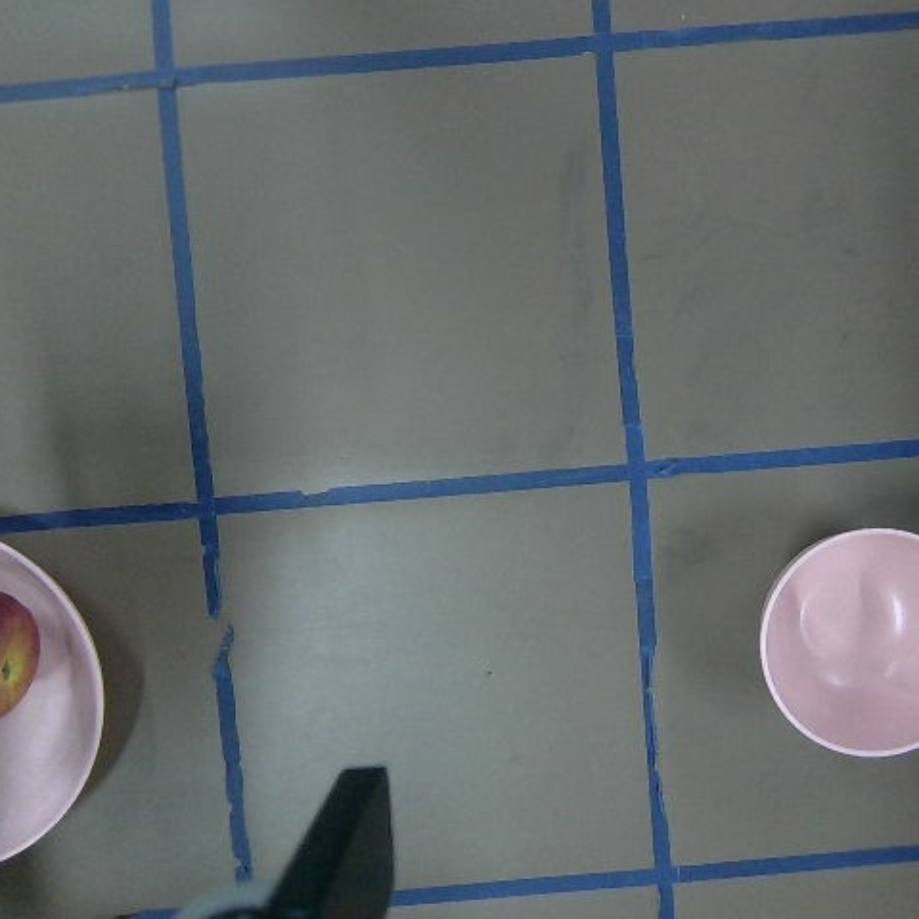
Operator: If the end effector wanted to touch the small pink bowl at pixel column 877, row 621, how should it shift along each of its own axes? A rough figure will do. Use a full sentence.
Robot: In the end effector's own frame, reaching the small pink bowl at pixel column 877, row 621 takes a move of 6 in to the right, 3 in down and 14 in forward.
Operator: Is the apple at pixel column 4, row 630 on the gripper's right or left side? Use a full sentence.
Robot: To line up with the apple at pixel column 4, row 630, the gripper must shift left.
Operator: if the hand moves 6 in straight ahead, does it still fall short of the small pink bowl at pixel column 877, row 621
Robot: Yep.
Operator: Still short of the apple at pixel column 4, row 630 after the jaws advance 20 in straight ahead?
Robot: Nope.
